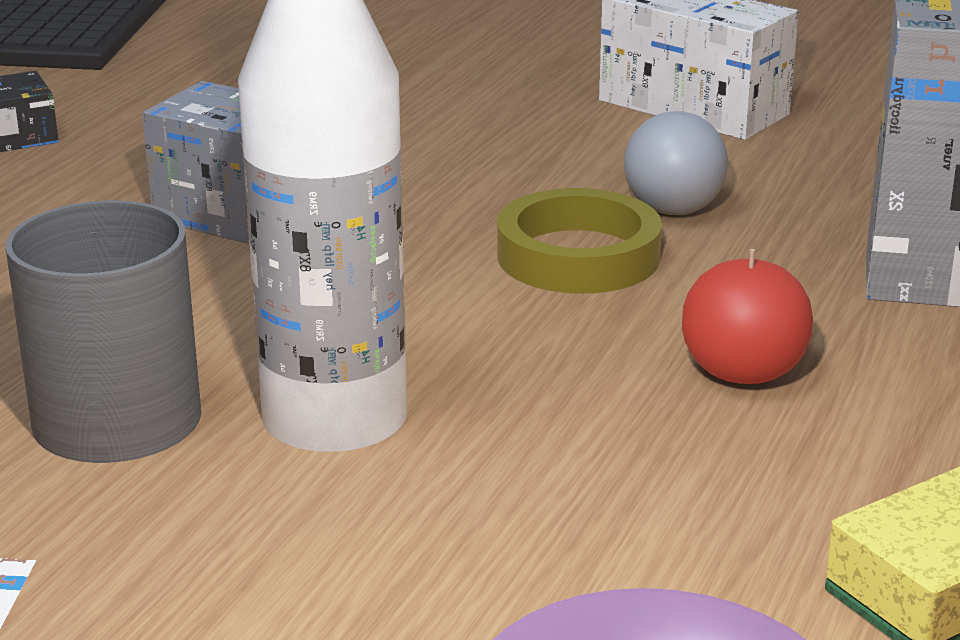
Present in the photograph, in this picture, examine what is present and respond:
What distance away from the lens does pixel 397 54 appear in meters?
1.41

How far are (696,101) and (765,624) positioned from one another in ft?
1.98

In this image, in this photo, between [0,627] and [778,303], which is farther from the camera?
[778,303]

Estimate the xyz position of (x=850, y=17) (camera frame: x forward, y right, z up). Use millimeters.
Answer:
(1488, 315, 257)

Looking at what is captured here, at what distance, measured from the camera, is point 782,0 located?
5.018 ft

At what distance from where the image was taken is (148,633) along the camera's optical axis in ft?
2.48

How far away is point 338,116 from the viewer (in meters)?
0.80

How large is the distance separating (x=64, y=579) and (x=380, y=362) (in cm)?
18.7

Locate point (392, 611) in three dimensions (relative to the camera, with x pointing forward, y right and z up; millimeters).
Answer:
(768, -38, -128)

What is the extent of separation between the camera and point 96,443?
869mm

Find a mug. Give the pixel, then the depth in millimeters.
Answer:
[105,329], 840 millimeters

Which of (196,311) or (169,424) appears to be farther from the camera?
(196,311)

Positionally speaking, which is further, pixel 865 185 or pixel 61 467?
pixel 865 185

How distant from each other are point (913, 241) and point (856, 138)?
25.8cm

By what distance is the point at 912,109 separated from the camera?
0.97 m

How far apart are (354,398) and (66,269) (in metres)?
0.17

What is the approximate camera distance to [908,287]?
1019 millimetres

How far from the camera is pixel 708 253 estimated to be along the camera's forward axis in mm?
1084
